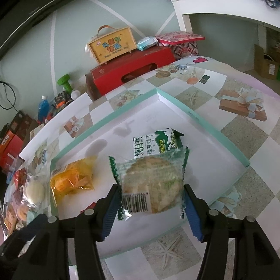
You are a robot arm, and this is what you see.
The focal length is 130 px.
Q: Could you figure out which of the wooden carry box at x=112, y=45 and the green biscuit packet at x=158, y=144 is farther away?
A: The wooden carry box
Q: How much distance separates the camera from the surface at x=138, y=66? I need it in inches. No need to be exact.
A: 18 inches
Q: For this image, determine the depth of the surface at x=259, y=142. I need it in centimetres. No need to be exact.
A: 14 centimetres
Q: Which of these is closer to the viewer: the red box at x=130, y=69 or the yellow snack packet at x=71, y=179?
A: The yellow snack packet
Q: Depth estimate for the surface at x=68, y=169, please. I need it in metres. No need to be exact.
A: 0.19 metres
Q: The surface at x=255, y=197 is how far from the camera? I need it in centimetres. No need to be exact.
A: 11 centimetres
